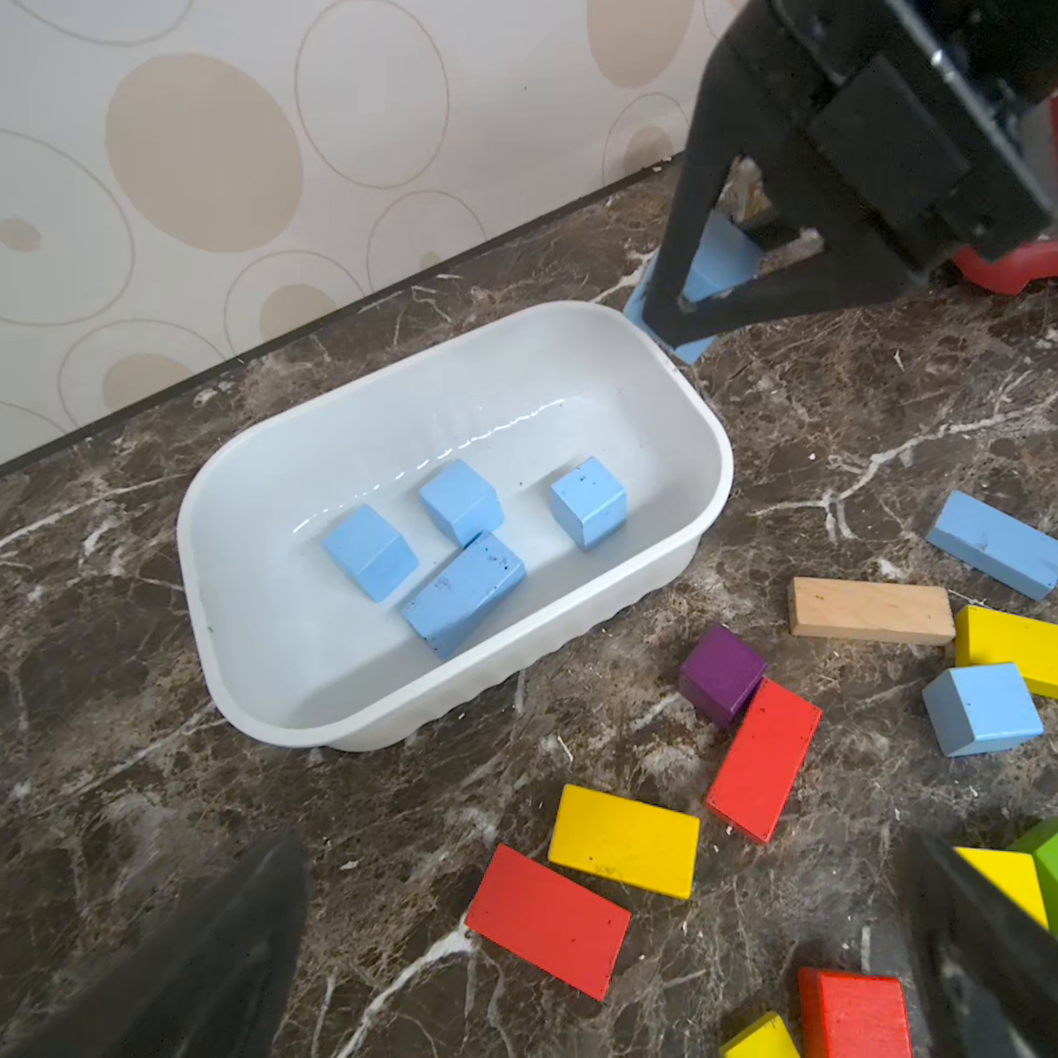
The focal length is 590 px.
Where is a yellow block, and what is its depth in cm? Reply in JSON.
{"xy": [625, 840], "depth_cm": 24.6}
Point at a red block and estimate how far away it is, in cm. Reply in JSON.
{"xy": [547, 920], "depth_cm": 23.3}
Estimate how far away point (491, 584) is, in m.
0.304
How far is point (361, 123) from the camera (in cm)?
40.5
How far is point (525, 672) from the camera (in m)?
0.299
